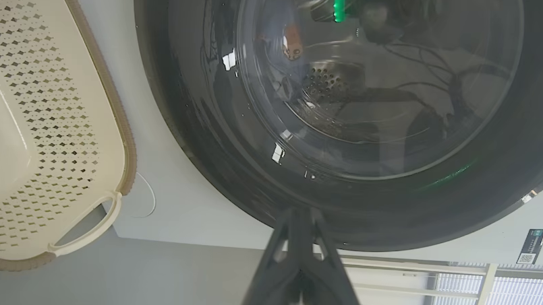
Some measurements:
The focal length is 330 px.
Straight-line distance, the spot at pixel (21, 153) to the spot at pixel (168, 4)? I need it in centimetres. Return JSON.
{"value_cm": 30.5}
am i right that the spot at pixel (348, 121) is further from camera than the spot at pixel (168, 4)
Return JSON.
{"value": true}
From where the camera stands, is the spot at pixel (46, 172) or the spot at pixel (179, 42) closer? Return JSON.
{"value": "spot at pixel (179, 42)"}
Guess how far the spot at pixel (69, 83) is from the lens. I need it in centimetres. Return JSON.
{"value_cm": 43.6}
